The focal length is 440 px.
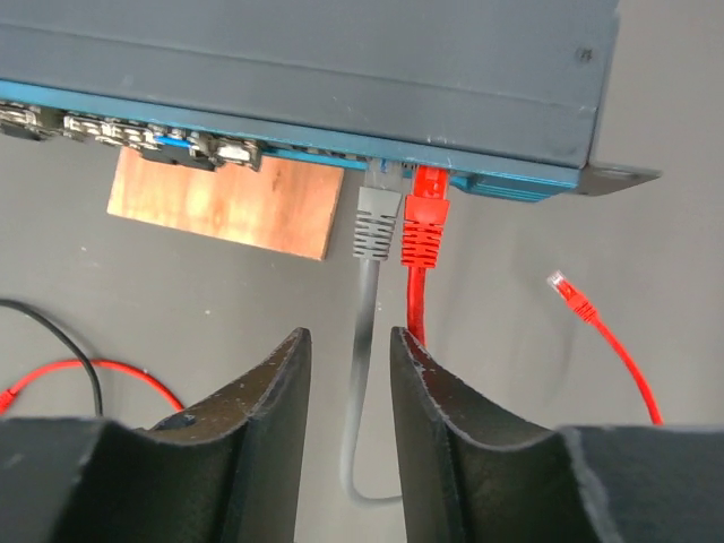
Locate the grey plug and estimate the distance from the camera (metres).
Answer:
[377, 221], 0.142 metres

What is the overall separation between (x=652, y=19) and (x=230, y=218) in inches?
17.07

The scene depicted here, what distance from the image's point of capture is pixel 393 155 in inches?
5.08

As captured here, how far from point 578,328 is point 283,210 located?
295 millimetres

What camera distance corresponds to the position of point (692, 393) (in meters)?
0.394

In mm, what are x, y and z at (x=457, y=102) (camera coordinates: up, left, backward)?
(49, -27, -126)

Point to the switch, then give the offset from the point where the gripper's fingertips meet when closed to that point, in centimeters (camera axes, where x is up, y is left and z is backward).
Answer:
[339,68], offset (8.0, 0.3, 2.1)

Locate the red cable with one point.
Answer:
(415,300)

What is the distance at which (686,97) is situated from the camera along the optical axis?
39.9cm

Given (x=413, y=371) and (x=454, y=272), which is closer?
(x=413, y=371)

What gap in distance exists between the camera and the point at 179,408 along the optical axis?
43.3 cm

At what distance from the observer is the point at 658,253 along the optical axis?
400 mm

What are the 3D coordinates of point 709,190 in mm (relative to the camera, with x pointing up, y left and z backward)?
(77, -315, -396)

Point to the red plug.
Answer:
(427,215)

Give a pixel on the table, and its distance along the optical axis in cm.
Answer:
(532, 351), 40.8 cm

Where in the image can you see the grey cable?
(362, 385)

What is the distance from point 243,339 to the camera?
0.433m

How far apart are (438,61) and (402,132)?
0.074 ft

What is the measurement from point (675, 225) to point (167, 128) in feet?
1.421

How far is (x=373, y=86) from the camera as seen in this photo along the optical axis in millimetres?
128

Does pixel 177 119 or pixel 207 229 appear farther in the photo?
pixel 207 229

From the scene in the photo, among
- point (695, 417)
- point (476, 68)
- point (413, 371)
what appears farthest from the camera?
point (695, 417)

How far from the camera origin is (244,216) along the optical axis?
42.5 cm
